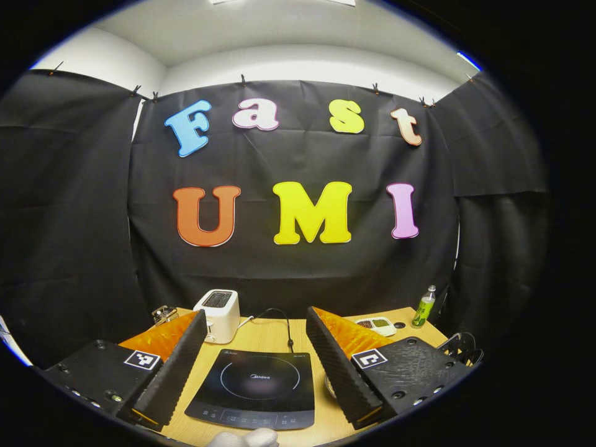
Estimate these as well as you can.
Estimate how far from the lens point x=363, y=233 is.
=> 84.7 centimetres
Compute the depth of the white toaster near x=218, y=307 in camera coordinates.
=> 52.6 centimetres
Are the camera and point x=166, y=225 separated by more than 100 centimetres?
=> No
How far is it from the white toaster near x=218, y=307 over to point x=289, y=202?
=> 52.7 centimetres
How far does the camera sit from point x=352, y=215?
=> 84.5 centimetres
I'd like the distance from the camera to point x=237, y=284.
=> 77.9 centimetres
